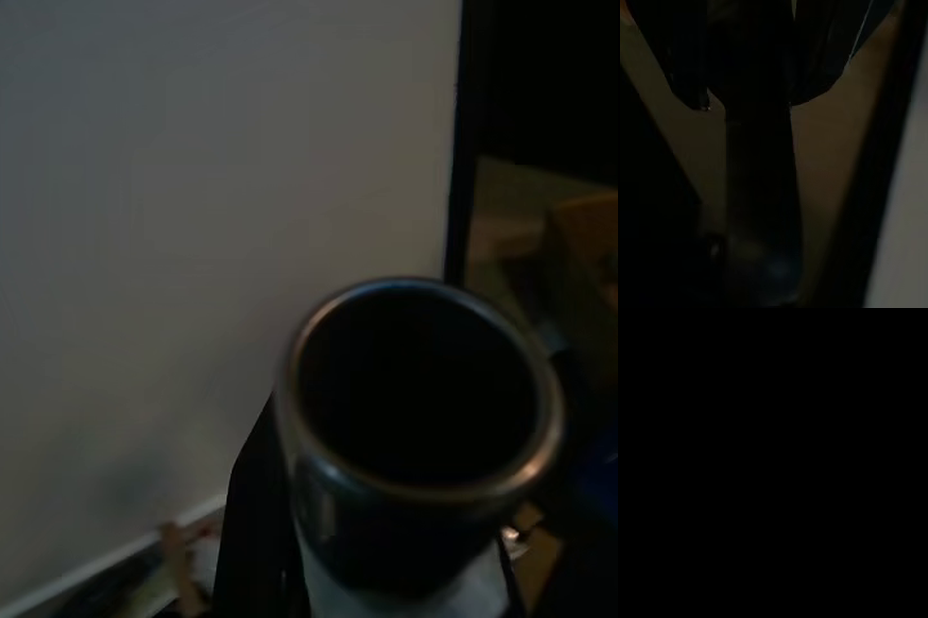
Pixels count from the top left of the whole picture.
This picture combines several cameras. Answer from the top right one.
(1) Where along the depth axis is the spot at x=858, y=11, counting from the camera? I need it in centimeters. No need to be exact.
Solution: 8 centimeters
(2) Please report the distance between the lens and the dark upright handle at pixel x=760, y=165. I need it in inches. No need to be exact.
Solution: 3 inches
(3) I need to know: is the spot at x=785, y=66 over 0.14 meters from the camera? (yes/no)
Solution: no
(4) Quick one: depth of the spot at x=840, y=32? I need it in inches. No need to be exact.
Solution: 3 inches
